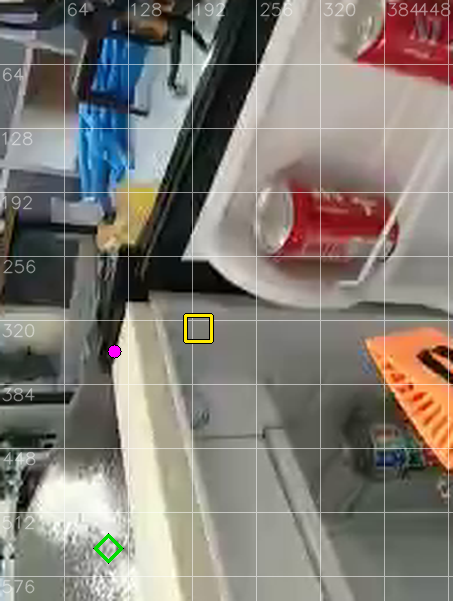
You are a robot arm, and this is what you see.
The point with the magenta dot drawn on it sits 0.476 m from the camera.
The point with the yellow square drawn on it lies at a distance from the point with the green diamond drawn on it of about 0.159 m.
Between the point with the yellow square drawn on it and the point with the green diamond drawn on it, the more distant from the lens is the point with the yellow square drawn on it.
